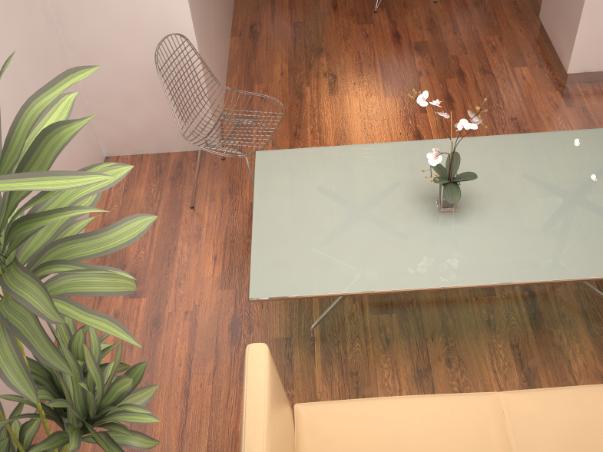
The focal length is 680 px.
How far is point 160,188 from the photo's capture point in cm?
407

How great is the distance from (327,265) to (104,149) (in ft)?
6.96

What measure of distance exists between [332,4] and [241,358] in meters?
3.40

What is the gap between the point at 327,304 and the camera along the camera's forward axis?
3330mm

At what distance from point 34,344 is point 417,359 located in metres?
2.03

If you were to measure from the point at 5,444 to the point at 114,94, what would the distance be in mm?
2917

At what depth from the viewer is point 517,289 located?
10.8ft

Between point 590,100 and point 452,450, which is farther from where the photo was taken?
point 590,100

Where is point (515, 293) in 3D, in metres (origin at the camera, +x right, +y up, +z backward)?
(1.05, -0.33, -3.29)

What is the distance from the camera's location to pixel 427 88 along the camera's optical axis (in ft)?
15.1

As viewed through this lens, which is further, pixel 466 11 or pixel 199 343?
pixel 466 11

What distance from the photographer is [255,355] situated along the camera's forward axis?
2.17m

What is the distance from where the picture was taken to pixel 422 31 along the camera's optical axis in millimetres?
5129

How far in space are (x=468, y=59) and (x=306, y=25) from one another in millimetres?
1281

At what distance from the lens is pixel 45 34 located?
11.7 ft

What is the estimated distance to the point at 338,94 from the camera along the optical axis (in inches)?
182

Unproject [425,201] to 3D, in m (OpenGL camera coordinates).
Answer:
(0.55, 0.11, -2.99)

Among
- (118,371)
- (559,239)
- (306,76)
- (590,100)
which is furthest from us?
(306,76)

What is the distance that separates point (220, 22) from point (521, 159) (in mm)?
2495

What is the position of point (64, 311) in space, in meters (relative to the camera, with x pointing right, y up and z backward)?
(-0.51, -0.19, -1.47)

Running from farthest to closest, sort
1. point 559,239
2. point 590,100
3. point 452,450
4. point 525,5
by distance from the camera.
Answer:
1. point 525,5
2. point 590,100
3. point 559,239
4. point 452,450

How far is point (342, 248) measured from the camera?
2.82 m

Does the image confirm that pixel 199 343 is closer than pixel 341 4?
Yes
